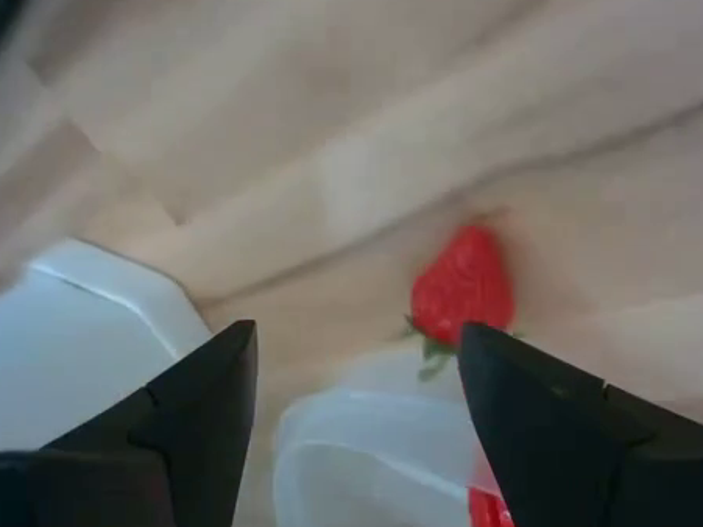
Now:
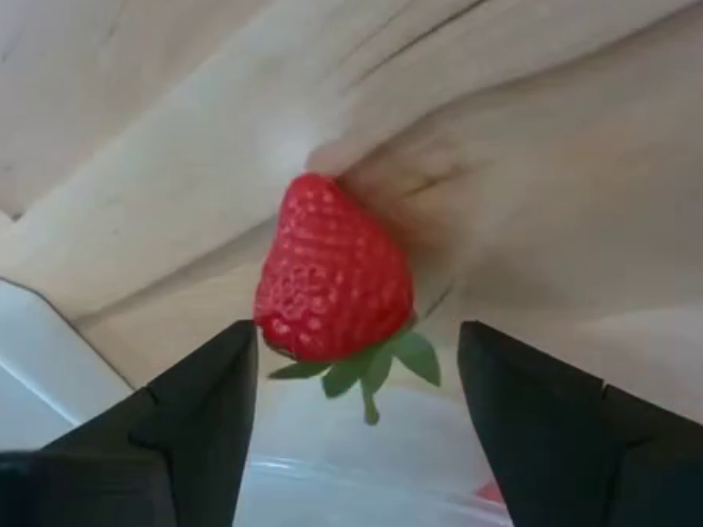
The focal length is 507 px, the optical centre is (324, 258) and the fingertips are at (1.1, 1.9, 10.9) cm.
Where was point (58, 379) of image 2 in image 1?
[182, 341]
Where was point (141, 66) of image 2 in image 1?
[308, 127]
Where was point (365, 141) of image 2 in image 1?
[455, 187]
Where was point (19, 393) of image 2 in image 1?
[157, 350]
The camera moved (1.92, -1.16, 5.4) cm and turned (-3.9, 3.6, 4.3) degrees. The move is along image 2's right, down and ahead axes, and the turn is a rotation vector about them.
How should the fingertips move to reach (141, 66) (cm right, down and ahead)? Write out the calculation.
In image 1: (308, 127)
Lens distortion: small
With the camera's turn undone = (308, 127) rotated by (3.9, -3.6, -4.3) degrees = (264, 92)
Shift in x = 264 - 141 = 123 px
Pixels from centre = 264 - 324 = -60 px
Depth = (focal length · move right - pixels from centre · move ahead) / shift = (507 · 1.92 - (-60) · 5.4) / 123 = (973.44 - (-324)) / 123 = 1297.44 / 123 = 10.5 cm
Right of the camera = (x - centre x) · depth / focal length = (141 - 324) · 10.5 / 507 = -3.8 cm
Down from the camera = (y - centre y) · depth / focal length = (66 - 258) · 10.5 / 507 = -4.0 cm
From the fingertips = (right, down, depth) - fingertips = (-3.8, -4.0, 10.5) - (1.1, 1.9, 10.9) = (-4.9, -5.9, -0.4) cm
Between the fingers? no
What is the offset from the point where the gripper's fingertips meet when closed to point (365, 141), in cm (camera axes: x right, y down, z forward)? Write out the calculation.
In image 1: (455, 187)
Lens distortion: small
With the camera's turn undone = (455, 187) rotated by (3.9, -3.6, -4.3) degrees = (416, 144)
Shift in x = 416 - 365 = 51 px
Pixels from centre = 416 - 324 = 92 px
Depth = (focal length · move right - pixels from centre · move ahead) / shift = (507 · 1.92 - 92 · 5.4) / 51 = (973.44 - 496.8) / 51 = 476.64 / 51 = 9.3 cm
Right of the camera = (x - centre x) · depth / focal length = (365 - 324) · 9.3 / 507 = 0.8 cm
Down from the camera = (y - centre y) · depth / focal length = (141 - 258) · 9.3 / 507 = -2.1 cm
From the fingertips = (right, down, depth) - fingertips = (0.8, -2.1, 9.3) - (1.1, 1.9, 10.9) = (-0.3, -4.0, -1.6) cm
Between the fingers? no
